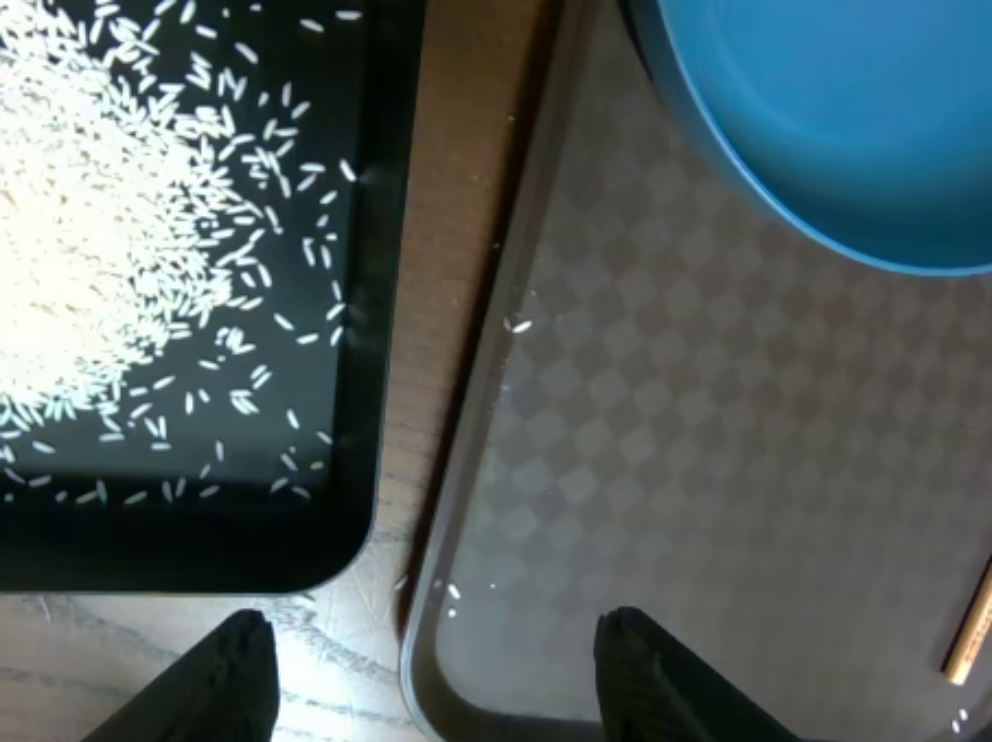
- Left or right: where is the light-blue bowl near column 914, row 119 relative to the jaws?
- right
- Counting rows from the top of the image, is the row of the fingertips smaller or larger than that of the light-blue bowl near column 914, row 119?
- larger
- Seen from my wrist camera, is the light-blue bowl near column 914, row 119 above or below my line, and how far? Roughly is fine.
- up: 0.05 meters
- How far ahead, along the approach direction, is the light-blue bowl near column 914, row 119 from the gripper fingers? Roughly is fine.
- about 0.19 meters
